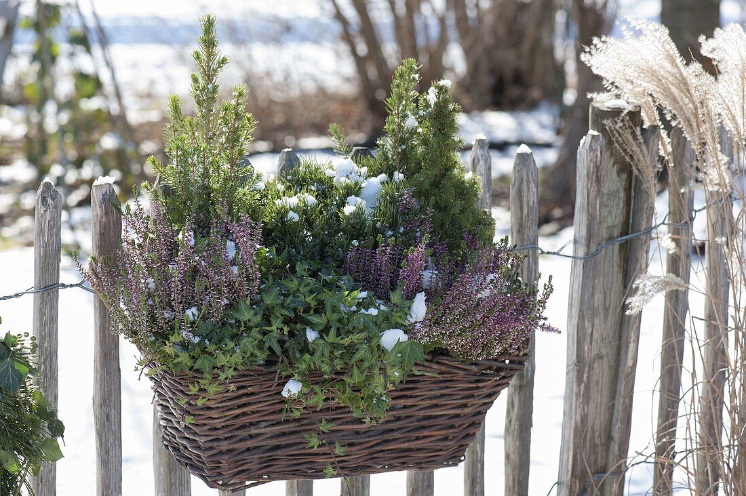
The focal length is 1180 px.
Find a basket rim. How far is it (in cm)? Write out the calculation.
Location: (428, 356)
Edge pixels: (148, 368), (529, 354)
Apparent size = sqrt((529 - 148)^2 + (368 - 354)^2) = 381 px
Physical size: about 49.1 cm
Distance = focal length * physical size / apparent size = 1180 * 49.1 / 381 = 152.1 cm
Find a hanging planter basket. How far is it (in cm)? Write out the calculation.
Location: (280, 443)
Edge pixels: (163, 440), (521, 368)
Apparent size = sqrt((521 - 163)^2 + (440 - 368)^2) = 365 px
Physical size: about 46.9 cm
Distance = focal length * physical size / apparent size = 1180 * 46.9 / 365 = 151.6 cm
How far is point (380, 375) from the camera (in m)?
1.443
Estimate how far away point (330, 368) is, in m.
1.429
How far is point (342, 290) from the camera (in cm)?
144.4
